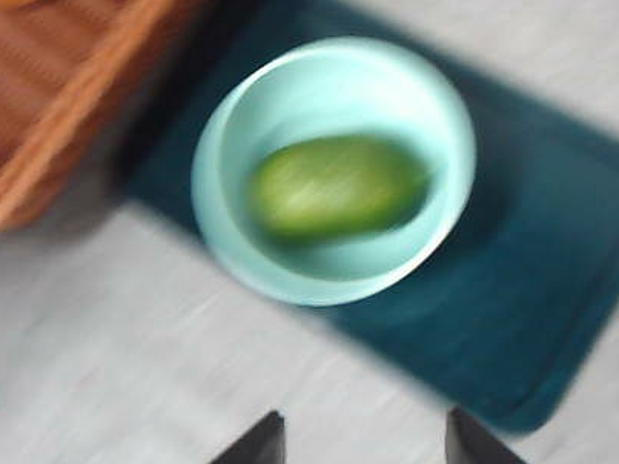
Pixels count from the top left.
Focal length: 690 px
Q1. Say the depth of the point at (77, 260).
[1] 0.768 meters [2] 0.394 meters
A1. 2

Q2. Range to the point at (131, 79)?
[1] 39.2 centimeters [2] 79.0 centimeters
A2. 1

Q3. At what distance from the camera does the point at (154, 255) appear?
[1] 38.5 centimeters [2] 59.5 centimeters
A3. 1

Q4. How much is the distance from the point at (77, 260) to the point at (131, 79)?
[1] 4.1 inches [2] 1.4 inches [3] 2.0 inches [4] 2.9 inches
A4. 1

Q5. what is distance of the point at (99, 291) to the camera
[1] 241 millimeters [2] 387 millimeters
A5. 2

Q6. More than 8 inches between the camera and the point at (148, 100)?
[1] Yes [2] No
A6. 1

